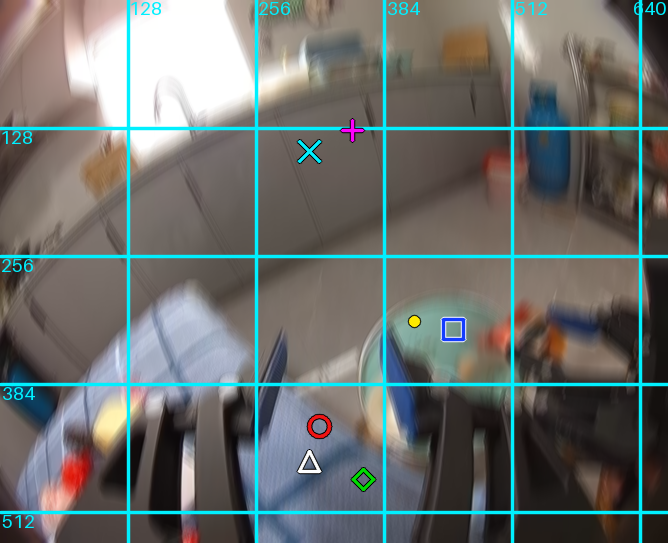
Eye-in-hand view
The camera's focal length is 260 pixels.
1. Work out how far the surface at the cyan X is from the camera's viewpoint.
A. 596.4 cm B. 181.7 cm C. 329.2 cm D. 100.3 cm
D
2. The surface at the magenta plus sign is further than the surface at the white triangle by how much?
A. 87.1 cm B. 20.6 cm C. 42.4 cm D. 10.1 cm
A
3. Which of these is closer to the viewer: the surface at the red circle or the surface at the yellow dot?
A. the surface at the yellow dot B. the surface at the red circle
B
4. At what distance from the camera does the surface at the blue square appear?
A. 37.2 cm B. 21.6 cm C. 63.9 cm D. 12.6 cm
A
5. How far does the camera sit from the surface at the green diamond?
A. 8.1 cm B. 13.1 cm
B
